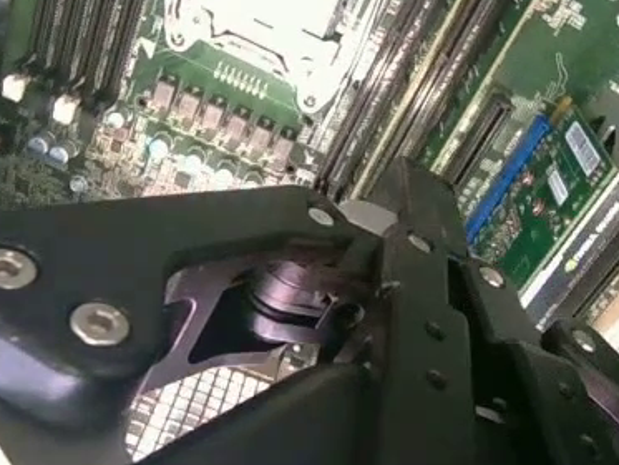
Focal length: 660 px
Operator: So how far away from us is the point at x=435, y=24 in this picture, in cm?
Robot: 24 centimeters.
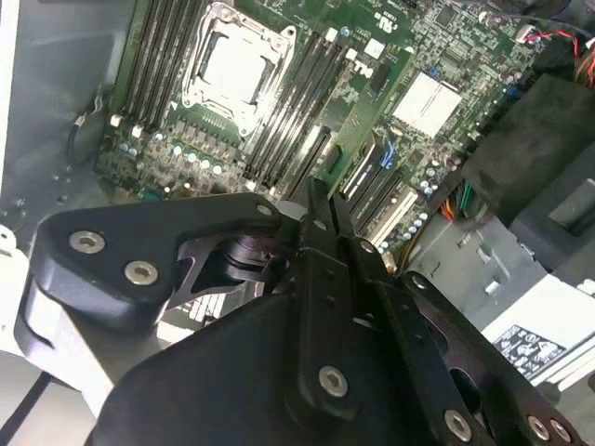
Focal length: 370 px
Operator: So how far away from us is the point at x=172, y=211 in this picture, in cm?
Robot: 9 centimeters.
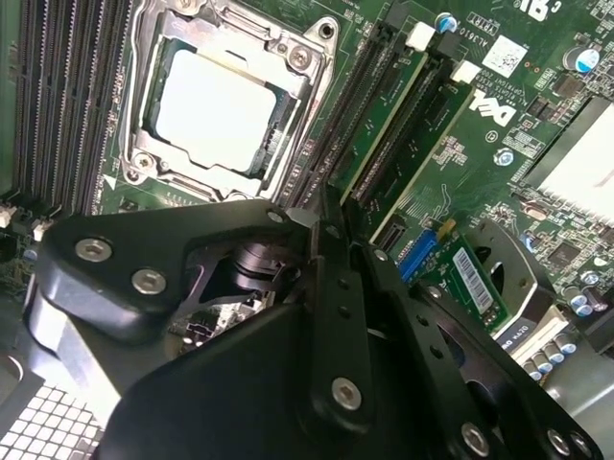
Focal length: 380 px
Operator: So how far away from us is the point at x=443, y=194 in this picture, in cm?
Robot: 18 centimeters.
